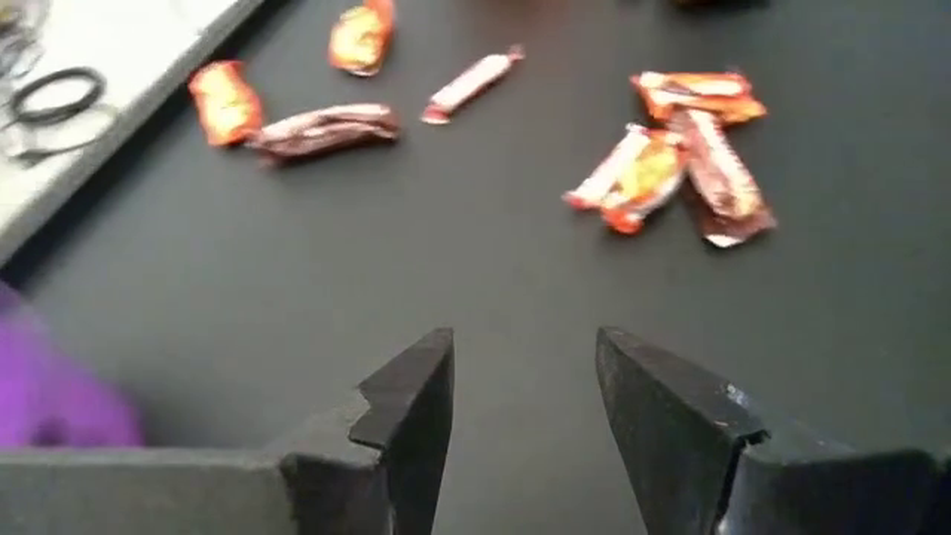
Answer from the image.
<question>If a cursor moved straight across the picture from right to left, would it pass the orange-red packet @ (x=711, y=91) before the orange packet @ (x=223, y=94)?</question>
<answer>Yes</answer>
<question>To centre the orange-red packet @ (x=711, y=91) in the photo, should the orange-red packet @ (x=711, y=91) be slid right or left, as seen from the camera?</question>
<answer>Left</answer>
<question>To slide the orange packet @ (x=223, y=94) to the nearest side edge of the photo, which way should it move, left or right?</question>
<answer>Left</answer>
